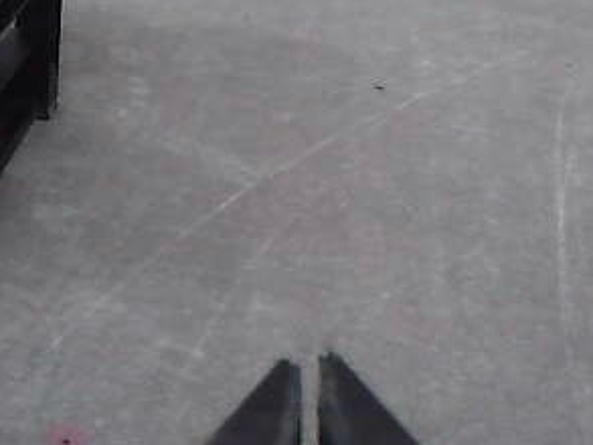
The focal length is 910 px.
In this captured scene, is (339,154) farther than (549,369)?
Yes

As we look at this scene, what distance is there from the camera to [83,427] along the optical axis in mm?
258

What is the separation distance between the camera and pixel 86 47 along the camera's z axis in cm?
43.1

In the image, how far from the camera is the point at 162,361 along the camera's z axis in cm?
28.4

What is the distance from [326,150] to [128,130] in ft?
0.283

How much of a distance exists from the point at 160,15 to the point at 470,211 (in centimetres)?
20.0

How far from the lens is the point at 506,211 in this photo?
1.283 feet

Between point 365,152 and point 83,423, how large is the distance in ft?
0.633

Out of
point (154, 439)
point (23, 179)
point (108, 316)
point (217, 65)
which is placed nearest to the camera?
point (154, 439)

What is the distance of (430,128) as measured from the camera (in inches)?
17.25

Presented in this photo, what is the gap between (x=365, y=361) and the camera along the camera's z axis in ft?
0.990

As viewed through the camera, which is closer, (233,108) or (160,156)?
(160,156)

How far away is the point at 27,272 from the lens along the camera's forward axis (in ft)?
0.992

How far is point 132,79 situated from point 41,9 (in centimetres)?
7.6

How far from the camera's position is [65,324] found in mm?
288

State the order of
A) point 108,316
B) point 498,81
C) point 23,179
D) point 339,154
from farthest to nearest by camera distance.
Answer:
point 498,81
point 339,154
point 23,179
point 108,316

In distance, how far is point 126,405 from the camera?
0.267 metres

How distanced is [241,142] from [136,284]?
0.105 m

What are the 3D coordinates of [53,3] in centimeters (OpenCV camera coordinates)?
(-9.5, -8.6, 35.4)

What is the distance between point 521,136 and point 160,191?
0.192 meters

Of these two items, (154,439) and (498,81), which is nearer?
(154,439)

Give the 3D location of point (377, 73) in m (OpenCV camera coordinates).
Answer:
(0.042, -0.078, 0.473)

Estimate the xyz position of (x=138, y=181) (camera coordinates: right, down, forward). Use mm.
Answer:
(-61, -16, 354)
